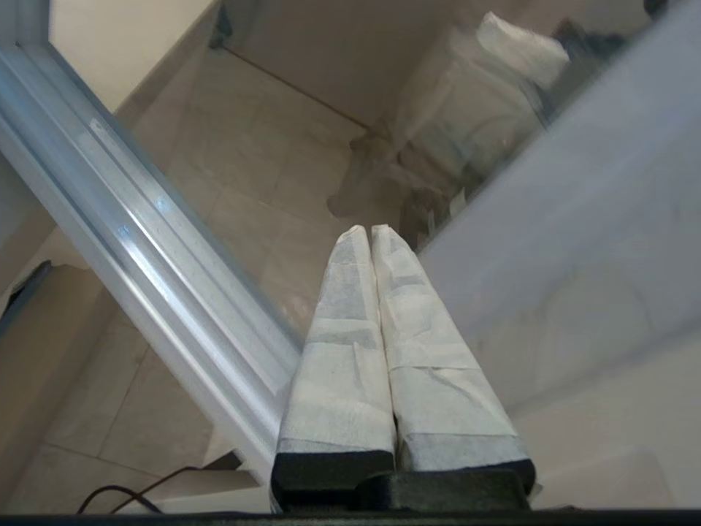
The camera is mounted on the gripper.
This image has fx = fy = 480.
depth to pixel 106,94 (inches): 16.6
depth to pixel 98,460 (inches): 40.3
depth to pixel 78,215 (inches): 10.2
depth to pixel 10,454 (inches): 24.9
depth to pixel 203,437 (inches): 46.2
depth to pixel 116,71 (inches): 17.4
